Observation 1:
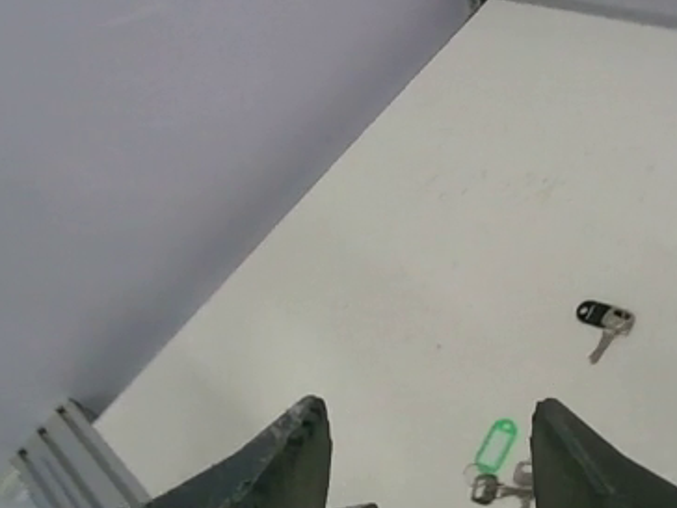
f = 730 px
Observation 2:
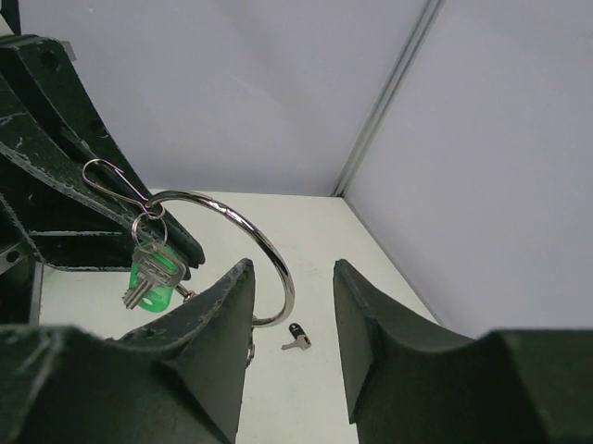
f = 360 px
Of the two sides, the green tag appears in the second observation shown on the left.
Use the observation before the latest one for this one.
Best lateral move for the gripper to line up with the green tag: right.
